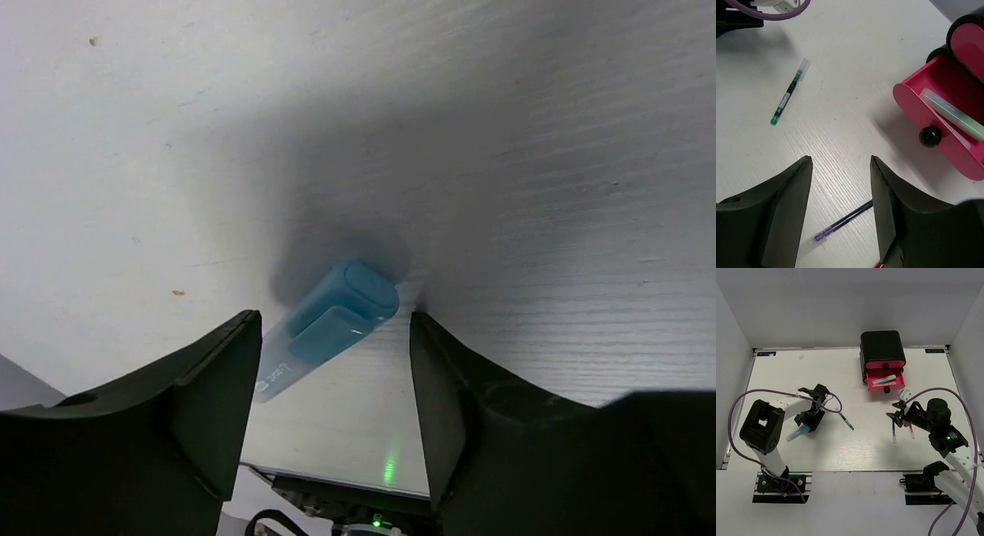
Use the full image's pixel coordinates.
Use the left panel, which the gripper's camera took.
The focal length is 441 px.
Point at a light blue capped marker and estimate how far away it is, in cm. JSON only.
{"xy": [330, 319], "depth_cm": 13.6}
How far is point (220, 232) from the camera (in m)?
0.14
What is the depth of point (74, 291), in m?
0.21
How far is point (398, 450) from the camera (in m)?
0.24
